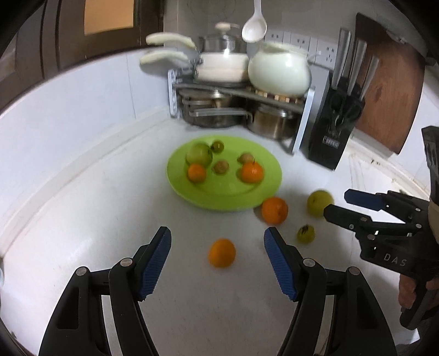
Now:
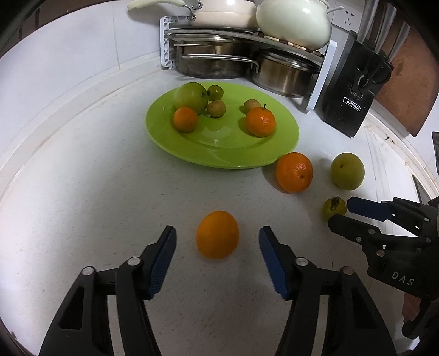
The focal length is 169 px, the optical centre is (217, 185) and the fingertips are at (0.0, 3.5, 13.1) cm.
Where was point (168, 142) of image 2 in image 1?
[184, 191]
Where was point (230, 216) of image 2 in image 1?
[230, 242]
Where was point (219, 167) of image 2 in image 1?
[222, 210]
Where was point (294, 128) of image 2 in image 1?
[278, 173]
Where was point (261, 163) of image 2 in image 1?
[251, 206]
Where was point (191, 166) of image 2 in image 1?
[202, 210]
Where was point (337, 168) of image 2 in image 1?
[311, 202]
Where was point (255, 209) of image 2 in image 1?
[247, 238]
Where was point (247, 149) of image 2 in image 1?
[242, 195]
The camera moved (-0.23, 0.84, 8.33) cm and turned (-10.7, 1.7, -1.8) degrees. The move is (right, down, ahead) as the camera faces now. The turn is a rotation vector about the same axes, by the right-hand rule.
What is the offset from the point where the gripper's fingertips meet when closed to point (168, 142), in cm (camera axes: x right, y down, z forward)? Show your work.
Same point in image 1: (184, 191)
Lens distortion: too large to triangulate
Estimated depth ≈ 18.0 cm
Right of the camera ≈ -5.5 cm
Down from the camera ≈ -4.9 cm
From the fingertips = (right, down, depth) - fingertips = (-5.5, -4.9, 18.0) - (0.0, 3.5, 13.1) = (-5.5, -8.4, 4.9) cm
If I closed now, would that point be between the fingertips? no
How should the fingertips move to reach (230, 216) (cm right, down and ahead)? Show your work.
Same point in image 1: (230, 242)
Lens distortion: small
Without the rotation = (230, 242) rotated by (10.7, -1.7, 1.8) degrees = (223, 209)
Shift in x = 223 - 230 = -7 px, too small to triangulate
Estimated depth ≈ 13.0 cm
Right of the camera = (x - centre x) × depth / focal length = (230 - 217) × 13.0 / 169 = 1.0 cm
Down from the camera = (y - centre y) × depth / focal length = (216 - 185) × 13.0 / 169 = 2.4 cm
From the fingertips = (right, down, depth) - fingertips = (1.0, 2.4, 13.0) - (0.0, 3.5, 13.1) = (1.0, -1.1, -0.1) cm
If I closed now, would that point be between the fingertips? maybe
